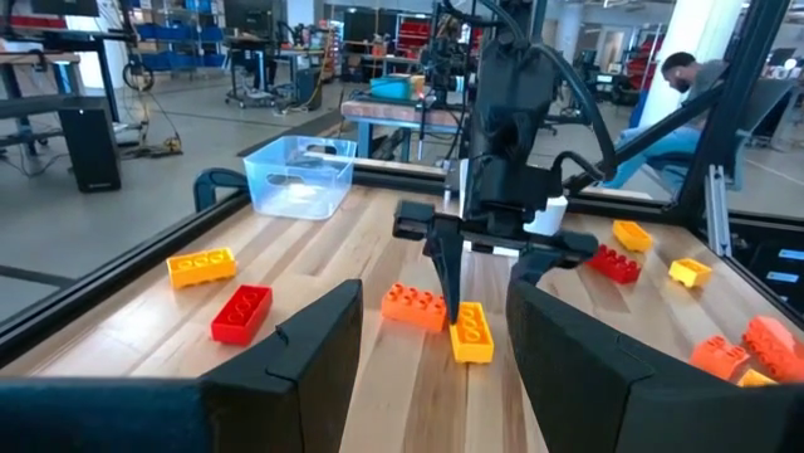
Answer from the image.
A pointer held at the small orange rectangular plastic brick near (x=470, y=332) should indicate the red block near (x=239, y=320). Which way in the image does it aim horizontally, left or right?
Left.
From the camera's perspective, if the gripper moves sideways to knock the small orange rectangular plastic brick near (x=470, y=332) aside, is the gripper side farthest from the small orange rectangular plastic brick near (x=470, y=332) its left or right?
Left.
After a quarter turn counterclockwise, is the orange block near (x=411, y=306) above or below the red block near (x=239, y=320)?
Above.
